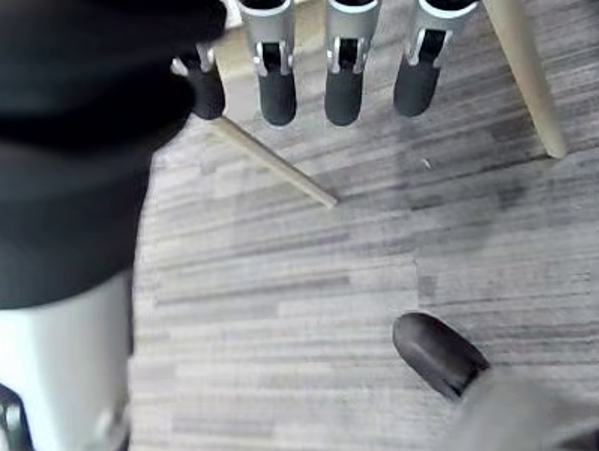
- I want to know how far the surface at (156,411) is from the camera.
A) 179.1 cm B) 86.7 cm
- B
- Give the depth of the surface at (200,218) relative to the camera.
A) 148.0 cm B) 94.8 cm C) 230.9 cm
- B
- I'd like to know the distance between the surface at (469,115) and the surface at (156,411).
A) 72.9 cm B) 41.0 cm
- A
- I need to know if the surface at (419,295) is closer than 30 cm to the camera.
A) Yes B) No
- B
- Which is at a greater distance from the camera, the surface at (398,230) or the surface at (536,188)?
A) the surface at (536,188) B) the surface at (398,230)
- B
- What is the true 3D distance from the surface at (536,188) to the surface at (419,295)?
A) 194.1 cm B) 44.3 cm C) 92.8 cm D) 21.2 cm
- D
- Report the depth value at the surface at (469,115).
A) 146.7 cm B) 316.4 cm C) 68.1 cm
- C
